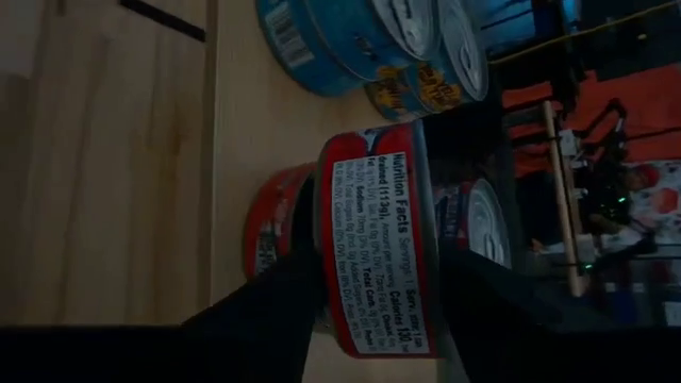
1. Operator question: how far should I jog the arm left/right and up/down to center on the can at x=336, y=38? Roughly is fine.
Left by 1cm, then up by 7cm.
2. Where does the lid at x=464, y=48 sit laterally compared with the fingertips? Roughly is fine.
Right by 8cm.
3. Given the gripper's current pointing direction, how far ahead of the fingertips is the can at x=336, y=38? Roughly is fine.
8cm.
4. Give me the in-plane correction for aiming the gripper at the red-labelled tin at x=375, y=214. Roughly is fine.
Left by 0cm, then up by 2cm.
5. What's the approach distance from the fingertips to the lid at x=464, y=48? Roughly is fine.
17cm.
